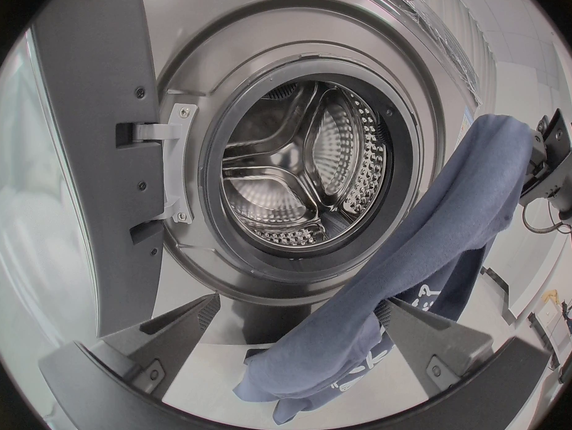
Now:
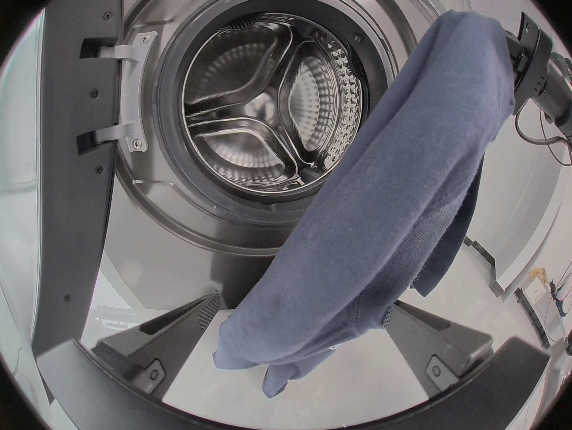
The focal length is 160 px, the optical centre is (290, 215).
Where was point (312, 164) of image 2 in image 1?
[332, 207]
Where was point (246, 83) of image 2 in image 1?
[274, 133]
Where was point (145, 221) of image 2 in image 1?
[184, 277]
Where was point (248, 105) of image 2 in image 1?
[275, 154]
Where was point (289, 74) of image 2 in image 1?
[314, 124]
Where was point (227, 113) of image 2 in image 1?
[253, 159]
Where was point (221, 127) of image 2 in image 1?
[248, 173]
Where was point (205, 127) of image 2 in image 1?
[232, 172]
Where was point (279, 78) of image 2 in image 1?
[304, 128]
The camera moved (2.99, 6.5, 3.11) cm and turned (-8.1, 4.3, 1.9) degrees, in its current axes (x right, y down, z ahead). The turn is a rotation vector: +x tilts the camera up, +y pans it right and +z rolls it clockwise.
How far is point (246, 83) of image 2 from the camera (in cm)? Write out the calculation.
Match in image 1: (274, 133)
Lens distortion: too large to triangulate
Depth ≈ 34.0 cm
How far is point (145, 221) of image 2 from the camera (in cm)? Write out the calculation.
Match in image 1: (184, 277)
Lens distortion: too large to triangulate
Depth ≈ 18.3 cm
